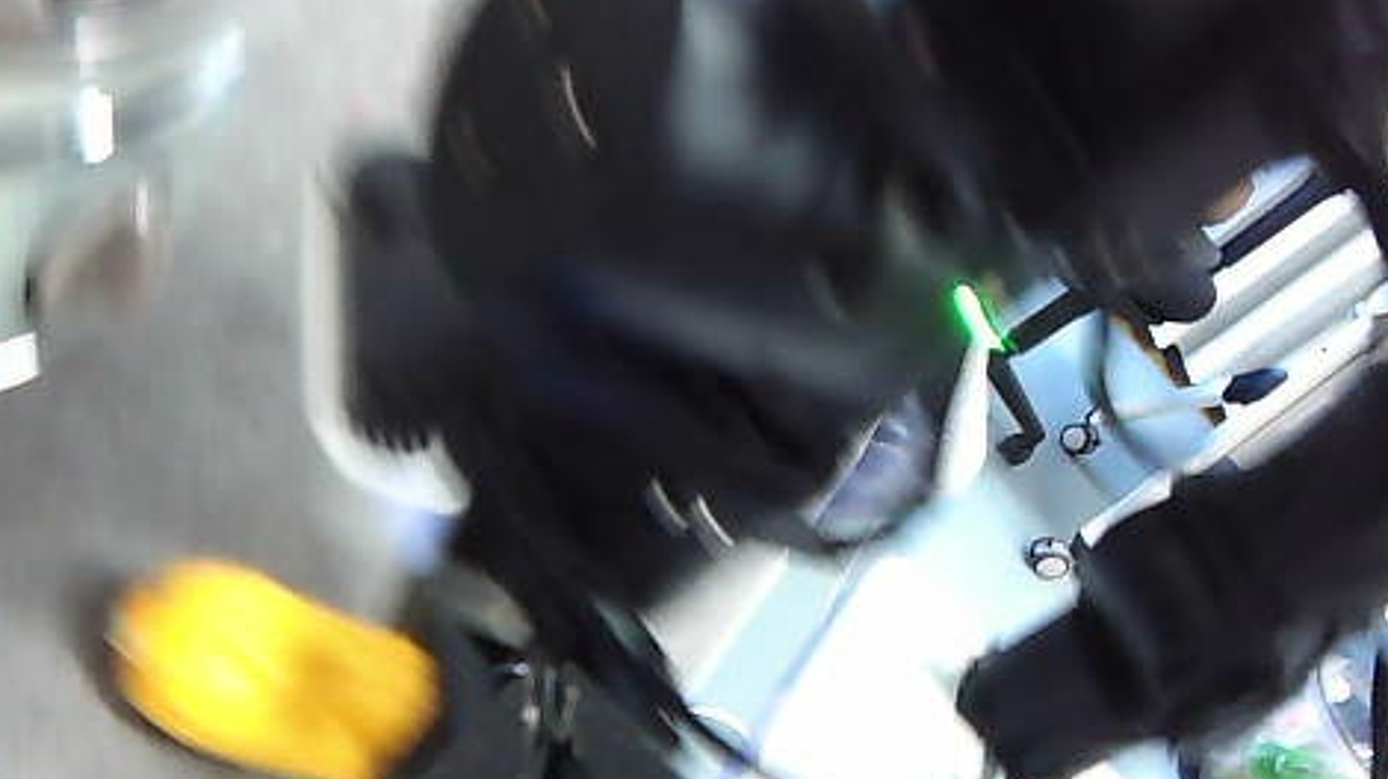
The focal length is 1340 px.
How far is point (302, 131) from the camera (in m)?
0.513
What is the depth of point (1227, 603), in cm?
46.1
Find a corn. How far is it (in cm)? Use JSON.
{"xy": [252, 674], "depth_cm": 31.9}
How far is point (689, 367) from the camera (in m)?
0.215
